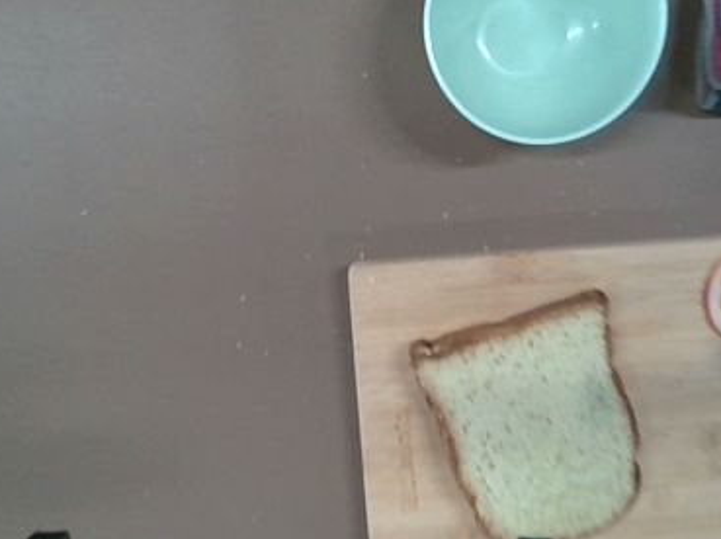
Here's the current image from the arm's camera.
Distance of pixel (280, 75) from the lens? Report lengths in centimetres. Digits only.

43.1

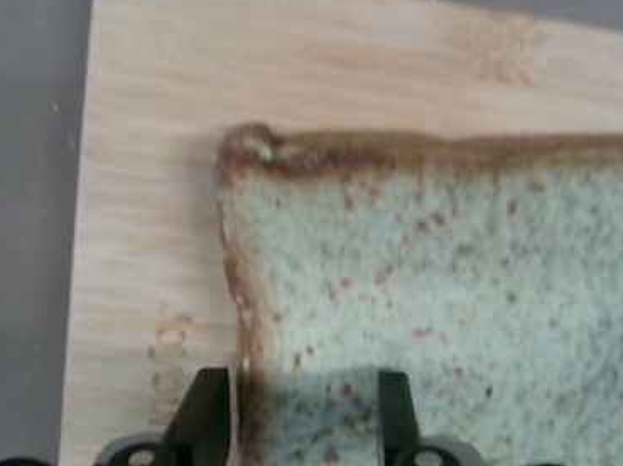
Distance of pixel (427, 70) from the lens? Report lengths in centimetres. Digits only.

15.6

